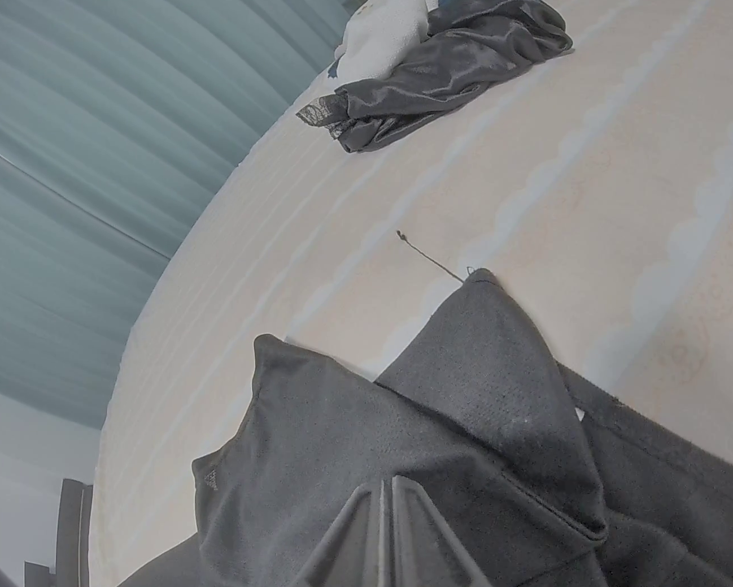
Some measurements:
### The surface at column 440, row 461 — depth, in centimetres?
8.7 cm

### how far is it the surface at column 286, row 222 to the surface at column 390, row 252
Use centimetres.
18.6 cm

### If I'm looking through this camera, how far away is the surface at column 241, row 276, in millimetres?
339 mm

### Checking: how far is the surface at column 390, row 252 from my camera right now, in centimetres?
17.9 cm

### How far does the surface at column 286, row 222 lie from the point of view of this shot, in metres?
0.324 m

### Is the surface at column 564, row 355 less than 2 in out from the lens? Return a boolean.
false

